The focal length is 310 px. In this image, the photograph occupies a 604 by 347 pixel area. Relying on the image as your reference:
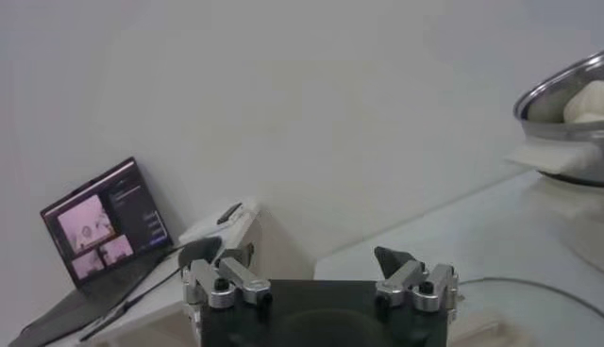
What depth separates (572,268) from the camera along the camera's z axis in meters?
0.419

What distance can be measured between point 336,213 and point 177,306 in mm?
413

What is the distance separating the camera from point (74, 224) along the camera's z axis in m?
0.839

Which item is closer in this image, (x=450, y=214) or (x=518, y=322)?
(x=518, y=322)

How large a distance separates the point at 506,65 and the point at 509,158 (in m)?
0.363

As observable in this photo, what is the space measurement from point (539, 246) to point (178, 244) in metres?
0.752

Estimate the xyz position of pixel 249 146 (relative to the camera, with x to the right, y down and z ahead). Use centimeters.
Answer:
(-12.8, -6.7, 74.0)

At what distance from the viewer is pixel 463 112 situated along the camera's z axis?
0.655 m

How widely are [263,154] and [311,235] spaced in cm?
23.6

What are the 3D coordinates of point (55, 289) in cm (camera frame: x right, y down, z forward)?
(-75.1, 34.8, 93.0)

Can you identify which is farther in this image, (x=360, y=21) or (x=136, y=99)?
(x=136, y=99)

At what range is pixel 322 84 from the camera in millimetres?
678

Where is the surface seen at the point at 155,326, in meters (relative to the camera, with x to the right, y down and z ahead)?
(-0.444, 0.455, 0.923)

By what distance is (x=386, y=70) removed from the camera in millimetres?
652

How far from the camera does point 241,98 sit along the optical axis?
2.331 ft

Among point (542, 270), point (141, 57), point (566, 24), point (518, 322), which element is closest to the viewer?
point (518, 322)

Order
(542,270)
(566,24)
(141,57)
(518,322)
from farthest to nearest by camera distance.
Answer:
1. (141,57)
2. (566,24)
3. (542,270)
4. (518,322)

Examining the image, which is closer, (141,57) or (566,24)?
(566,24)

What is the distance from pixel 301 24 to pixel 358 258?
20.69 inches

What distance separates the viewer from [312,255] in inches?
31.44

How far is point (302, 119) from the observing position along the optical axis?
0.705m

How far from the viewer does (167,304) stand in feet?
1.534

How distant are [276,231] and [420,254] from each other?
35.3cm
